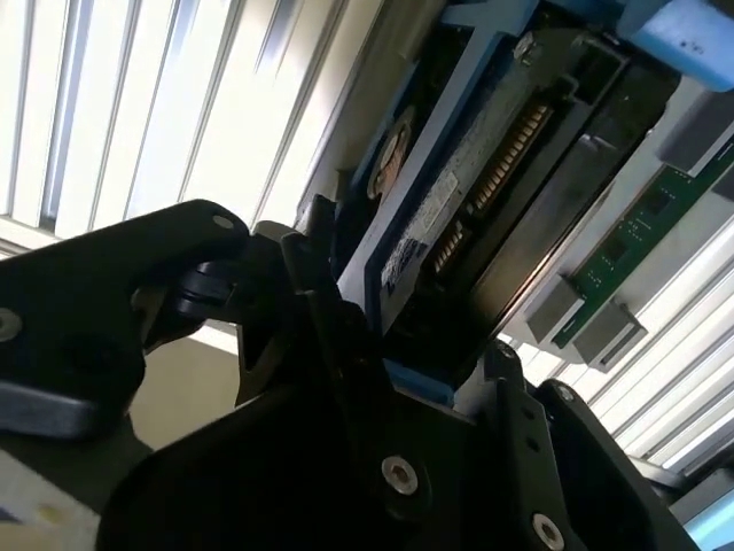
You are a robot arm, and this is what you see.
### What's the range from the camera to the point at <186, 96>? No need to be exact.
Approximately 8 inches.

### Depth estimate for the point at <647, 146>, please. No need to be exact.
That's 9 inches.

### For this image, determine the depth of the point at <703, 342>. No need to be exact.
Maybe 12 inches.

### Does the point at <2, 277> lie beyond 2 inches of the camera? Reply YES or NO.
YES.

### Camera-to-point at <660, 491> range? No need to be exact.
It's about 15 inches away.

### I'd like the distance from the camera to the point at <290, 117>. No need to be exact.
Its depth is about 9 inches.

### what depth is the point at <674, 163> at
No need to be exact.
Approximately 8 inches.

